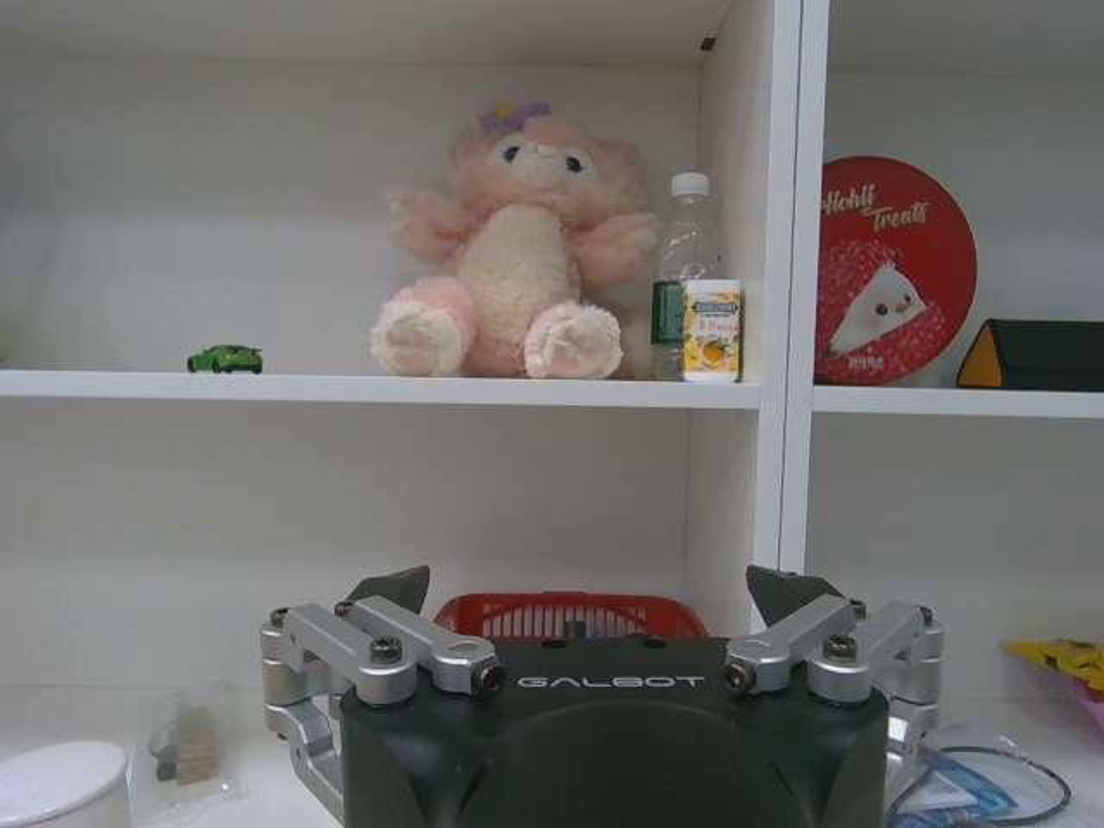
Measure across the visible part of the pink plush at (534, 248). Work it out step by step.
True size ~ 22.9 cm
Opposite edges: (393, 229), (647, 264)
Size in the image = sqrt((647 - 393)**2 + (264 - 229)**2) = 256 px
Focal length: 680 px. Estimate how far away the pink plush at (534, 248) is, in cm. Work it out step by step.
Distance from the camera = focal length * true size / size in the image = 680 * 22.9 / 256 = 60.8 cm
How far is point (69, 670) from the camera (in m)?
0.741
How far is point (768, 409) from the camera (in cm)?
48.9
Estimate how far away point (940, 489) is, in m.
0.741
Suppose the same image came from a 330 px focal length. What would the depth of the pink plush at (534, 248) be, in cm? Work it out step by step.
Distance from the camera = focal length * true size / size in the image = 330 * 22.9 / 256 = 29.5 cm
